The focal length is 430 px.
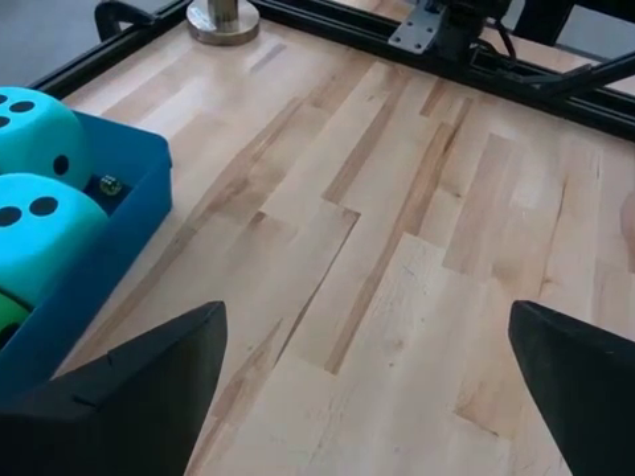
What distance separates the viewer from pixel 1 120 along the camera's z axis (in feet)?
1.07

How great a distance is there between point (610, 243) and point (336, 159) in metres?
0.29

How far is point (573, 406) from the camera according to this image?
8.2 cm

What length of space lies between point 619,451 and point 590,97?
609 millimetres

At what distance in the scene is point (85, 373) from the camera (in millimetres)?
69

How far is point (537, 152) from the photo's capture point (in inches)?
19.36

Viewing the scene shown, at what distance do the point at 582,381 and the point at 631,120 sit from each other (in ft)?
1.93

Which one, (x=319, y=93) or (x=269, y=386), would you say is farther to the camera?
(x=319, y=93)

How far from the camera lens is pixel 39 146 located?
0.34m

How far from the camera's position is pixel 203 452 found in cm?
27.8

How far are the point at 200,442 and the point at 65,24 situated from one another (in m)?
2.52

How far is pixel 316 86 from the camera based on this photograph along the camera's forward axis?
53.7cm

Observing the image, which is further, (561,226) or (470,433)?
(561,226)

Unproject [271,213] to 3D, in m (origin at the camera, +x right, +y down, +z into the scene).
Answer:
(-0.042, -0.023, 0.406)

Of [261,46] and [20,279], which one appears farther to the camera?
[261,46]

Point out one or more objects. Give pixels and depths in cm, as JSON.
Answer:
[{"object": "small dark cube", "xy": [109, 185], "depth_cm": 39.6}, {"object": "blue tray", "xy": [123, 226], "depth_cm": 32.8}]

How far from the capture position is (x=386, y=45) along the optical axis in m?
0.58

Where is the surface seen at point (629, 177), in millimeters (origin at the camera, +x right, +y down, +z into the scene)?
(360, -70, 479)
